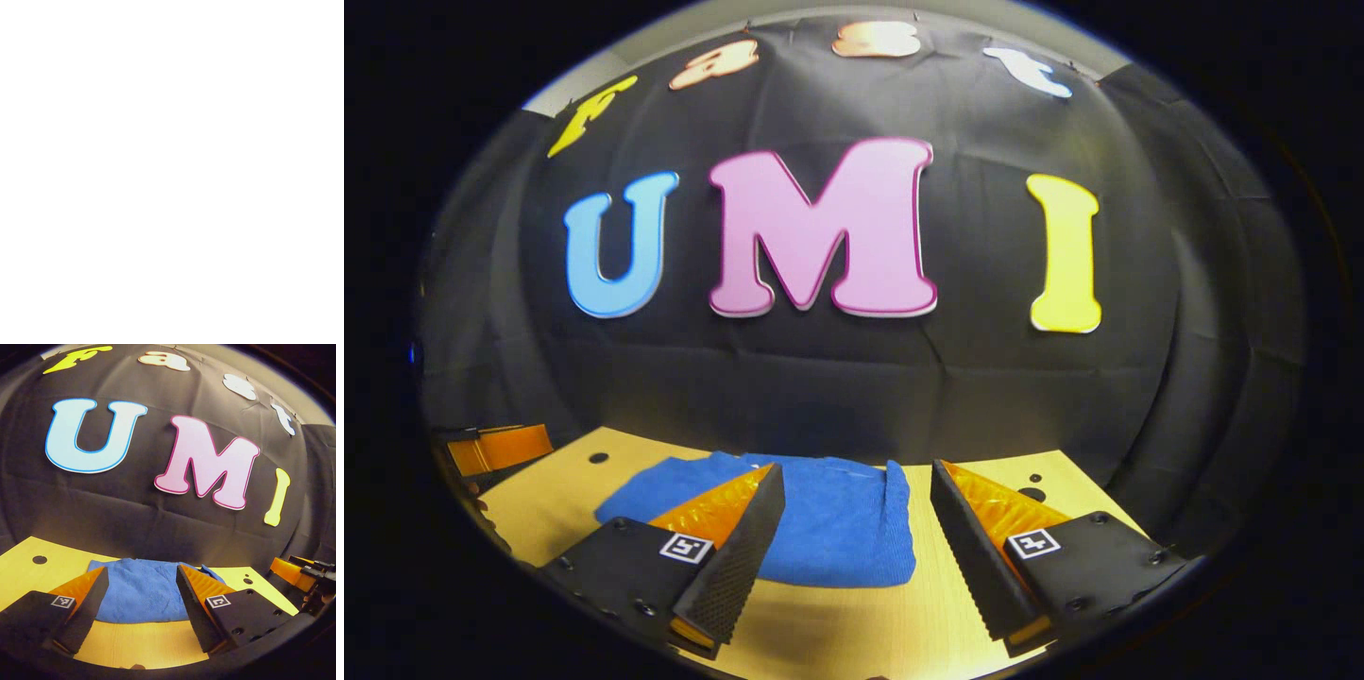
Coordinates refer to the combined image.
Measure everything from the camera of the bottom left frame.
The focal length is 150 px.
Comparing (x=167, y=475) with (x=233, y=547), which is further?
(x=233, y=547)

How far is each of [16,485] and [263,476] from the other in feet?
3.096

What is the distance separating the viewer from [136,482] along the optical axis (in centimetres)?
41.3

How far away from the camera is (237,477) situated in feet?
1.470

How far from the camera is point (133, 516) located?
1.533 ft

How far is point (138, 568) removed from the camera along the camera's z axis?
451 millimetres

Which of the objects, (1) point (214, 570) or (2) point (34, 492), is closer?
(2) point (34, 492)

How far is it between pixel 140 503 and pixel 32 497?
1.368ft

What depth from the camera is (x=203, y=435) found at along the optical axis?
0.384 meters

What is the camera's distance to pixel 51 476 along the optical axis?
0.361m

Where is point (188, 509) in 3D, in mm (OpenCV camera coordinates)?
(69, -8, 487)

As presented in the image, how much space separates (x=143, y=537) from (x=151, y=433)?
38.4 centimetres

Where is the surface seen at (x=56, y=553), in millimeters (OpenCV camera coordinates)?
(-403, 176, 412)

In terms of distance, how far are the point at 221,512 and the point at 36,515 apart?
0.696m

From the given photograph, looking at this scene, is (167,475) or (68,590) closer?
(68,590)

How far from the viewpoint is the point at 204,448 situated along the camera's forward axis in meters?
0.401

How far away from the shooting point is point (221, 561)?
0.611m

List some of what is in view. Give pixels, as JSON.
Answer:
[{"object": "wooden counter", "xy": [141, 642]}, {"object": "folded blue sweater", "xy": [141, 591]}]
